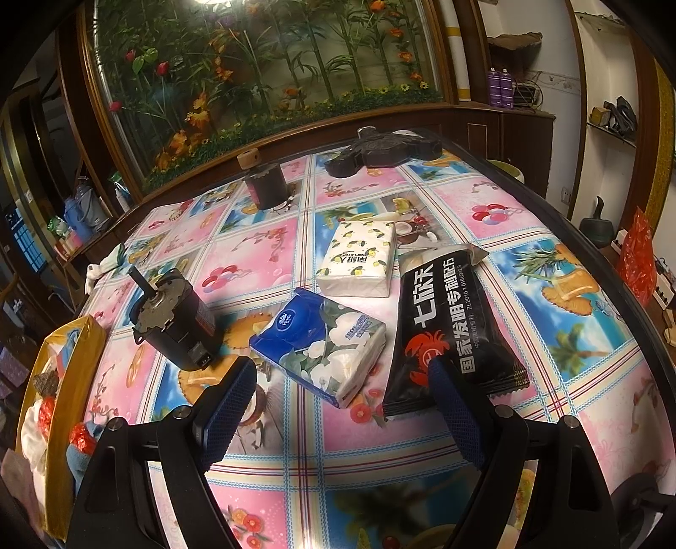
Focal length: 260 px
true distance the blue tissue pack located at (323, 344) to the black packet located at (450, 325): 7.0 centimetres
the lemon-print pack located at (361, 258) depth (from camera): 19.2 centimetres
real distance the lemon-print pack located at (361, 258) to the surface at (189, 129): 135.6 centimetres
